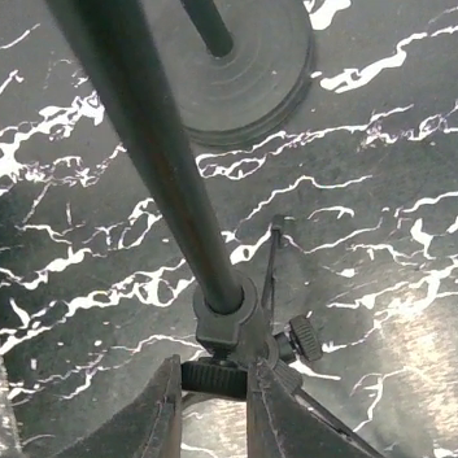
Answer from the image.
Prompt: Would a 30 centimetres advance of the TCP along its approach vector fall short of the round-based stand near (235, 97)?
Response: No.

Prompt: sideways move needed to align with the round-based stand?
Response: 0.9 centimetres right.

